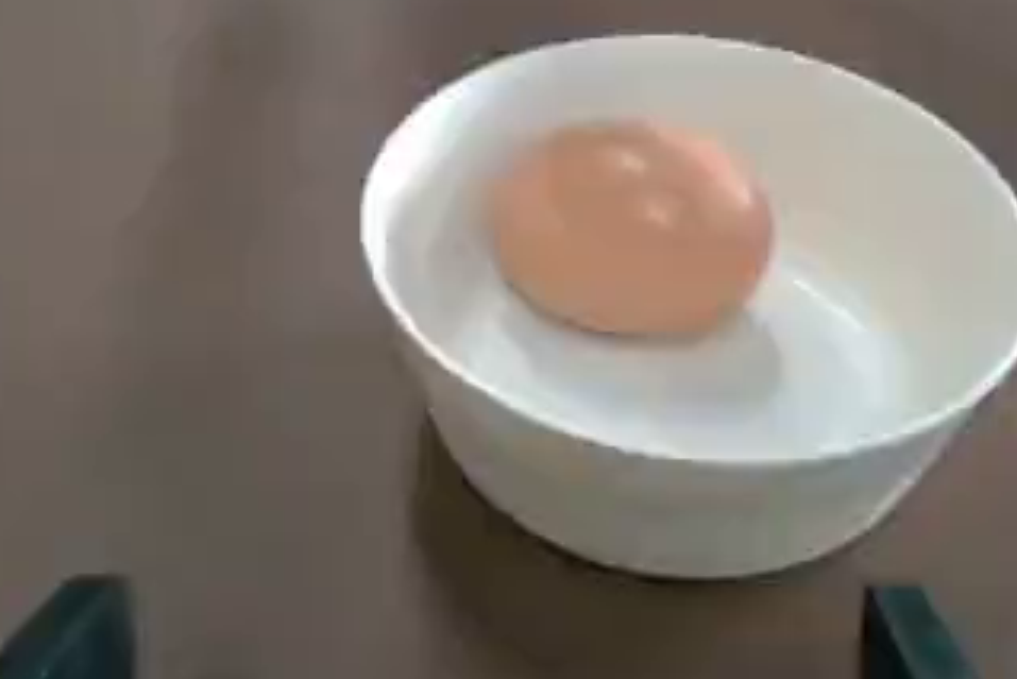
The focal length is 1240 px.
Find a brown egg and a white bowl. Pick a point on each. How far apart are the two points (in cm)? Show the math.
Brown egg: pixel (632, 227), depth ~ 23.8 cm
White bowl: pixel (871, 329), depth ~ 25.6 cm
Gap across the image ~ 5.5 cm
Depth gap = 25.6 - 23.8 = 1.8 cm
Distance = sqrt(gap across the image**2 + depth gap**2) = sqrt(5.5**2 + 1.8**2) = 5.8 cm
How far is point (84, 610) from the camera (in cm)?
12.9
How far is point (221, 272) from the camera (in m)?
0.275
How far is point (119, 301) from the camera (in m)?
0.266
